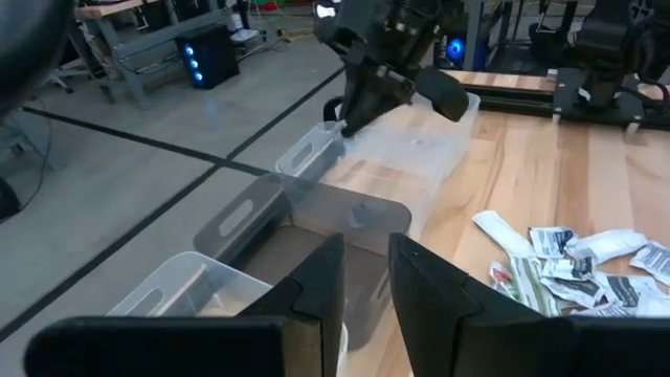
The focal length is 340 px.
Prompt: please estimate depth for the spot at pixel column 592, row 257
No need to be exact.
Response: The camera is 1 foot from the spot at pixel column 592, row 257.

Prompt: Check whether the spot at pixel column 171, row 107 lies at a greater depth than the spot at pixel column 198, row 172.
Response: Yes

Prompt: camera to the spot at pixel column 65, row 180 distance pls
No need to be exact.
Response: The depth is 8 feet.

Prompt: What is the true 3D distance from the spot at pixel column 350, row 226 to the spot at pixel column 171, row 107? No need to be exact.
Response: Close to 11 feet.

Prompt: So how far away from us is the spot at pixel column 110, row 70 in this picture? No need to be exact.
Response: Around 11 feet.

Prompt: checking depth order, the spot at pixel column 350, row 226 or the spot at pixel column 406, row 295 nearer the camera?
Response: The nearer one is the spot at pixel column 406, row 295.

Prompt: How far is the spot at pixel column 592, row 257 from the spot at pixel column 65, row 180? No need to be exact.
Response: My estimate is 10 feet.

